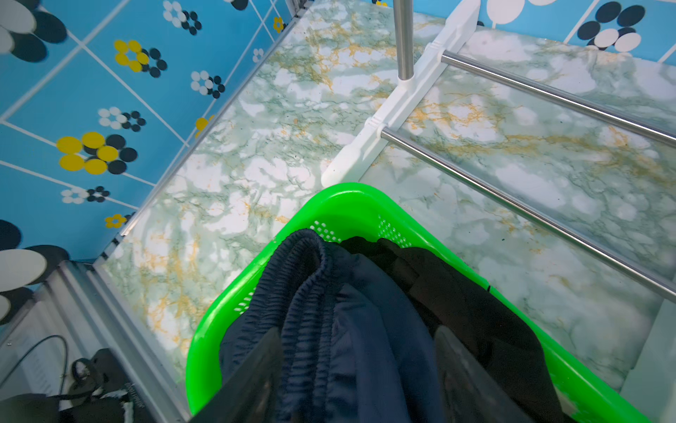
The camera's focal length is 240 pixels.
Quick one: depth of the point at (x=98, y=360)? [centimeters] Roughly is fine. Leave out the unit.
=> 35
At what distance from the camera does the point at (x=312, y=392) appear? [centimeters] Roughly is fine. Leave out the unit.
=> 16
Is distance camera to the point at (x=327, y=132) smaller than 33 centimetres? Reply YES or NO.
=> NO
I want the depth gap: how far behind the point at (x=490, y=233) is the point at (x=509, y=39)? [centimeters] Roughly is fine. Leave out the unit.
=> 10
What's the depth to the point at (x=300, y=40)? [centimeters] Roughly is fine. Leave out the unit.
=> 53
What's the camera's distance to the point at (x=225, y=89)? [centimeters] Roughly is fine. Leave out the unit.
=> 56
